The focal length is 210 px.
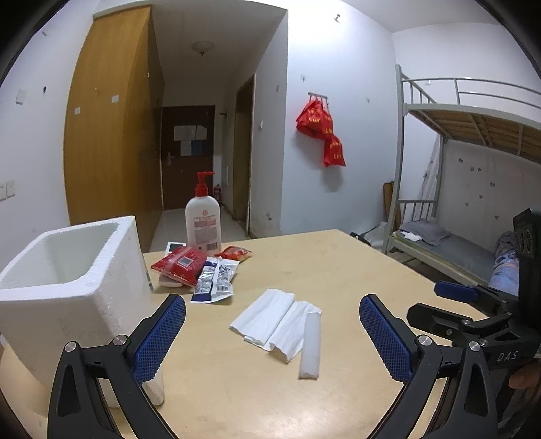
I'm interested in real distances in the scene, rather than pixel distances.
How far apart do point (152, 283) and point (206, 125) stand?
396.0 cm

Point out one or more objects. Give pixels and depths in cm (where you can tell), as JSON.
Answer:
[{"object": "red packet", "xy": [179, 263], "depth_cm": 34.7}, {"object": "white pump bottle", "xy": [203, 220], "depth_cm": 43.7}, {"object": "white foam strip", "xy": [310, 348], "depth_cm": 23.8}, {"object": "blue-silver packet", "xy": [215, 280], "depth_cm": 36.0}, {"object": "small orange packet", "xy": [233, 252], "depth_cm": 44.9}, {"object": "white foam box", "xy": [68, 287]}]

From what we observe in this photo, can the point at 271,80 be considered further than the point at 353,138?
No

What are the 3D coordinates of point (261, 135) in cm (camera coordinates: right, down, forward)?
(-10.1, -101.7, 195.2)

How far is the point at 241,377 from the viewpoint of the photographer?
0.202 metres

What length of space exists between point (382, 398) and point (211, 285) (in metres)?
0.324

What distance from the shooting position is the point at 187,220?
0.431 metres

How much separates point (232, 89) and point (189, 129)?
1.158m

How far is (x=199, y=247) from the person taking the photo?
454 mm

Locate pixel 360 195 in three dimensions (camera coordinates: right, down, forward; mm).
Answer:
(955, -433, 2063)

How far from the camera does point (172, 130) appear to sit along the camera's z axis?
3.254 metres

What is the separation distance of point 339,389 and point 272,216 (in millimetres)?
1794

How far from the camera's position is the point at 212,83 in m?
3.162

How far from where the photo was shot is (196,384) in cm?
18.3

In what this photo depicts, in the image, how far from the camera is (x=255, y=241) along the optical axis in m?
0.583

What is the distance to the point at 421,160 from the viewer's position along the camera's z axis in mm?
1841

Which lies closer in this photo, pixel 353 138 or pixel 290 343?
pixel 290 343

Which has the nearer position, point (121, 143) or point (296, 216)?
point (121, 143)
